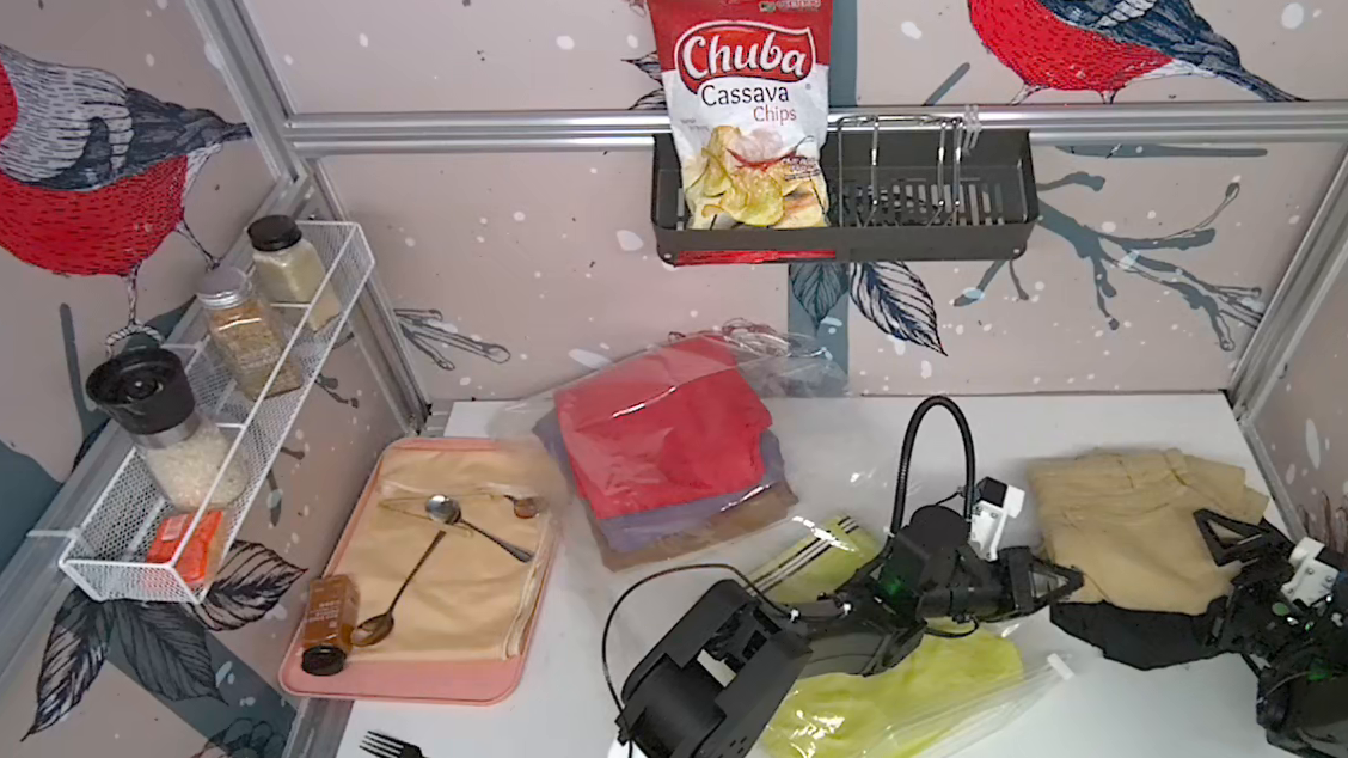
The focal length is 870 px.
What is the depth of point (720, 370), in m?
1.12
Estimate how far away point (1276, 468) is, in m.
1.20
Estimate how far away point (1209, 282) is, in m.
1.17
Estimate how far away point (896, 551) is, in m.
0.82
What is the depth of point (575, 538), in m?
1.06
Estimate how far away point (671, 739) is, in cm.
62.6
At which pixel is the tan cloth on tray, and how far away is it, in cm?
(453, 544), 107.8 cm
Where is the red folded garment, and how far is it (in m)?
(674, 423), 1.076 m
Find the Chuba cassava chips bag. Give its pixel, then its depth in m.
(748, 102), 0.838 m
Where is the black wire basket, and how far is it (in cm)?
(904, 188), 109.4 cm
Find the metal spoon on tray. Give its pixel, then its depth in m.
(451, 514), 1.096 m
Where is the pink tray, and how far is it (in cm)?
(436, 591), 103.2 cm
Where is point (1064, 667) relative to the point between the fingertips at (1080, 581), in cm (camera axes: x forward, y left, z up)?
-0.9, 2.1, -8.9
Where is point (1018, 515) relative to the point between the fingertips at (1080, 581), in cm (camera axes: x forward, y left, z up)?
0.3, 6.5, 7.0
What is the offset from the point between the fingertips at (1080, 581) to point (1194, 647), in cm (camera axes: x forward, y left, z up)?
1.5, -12.8, -7.3
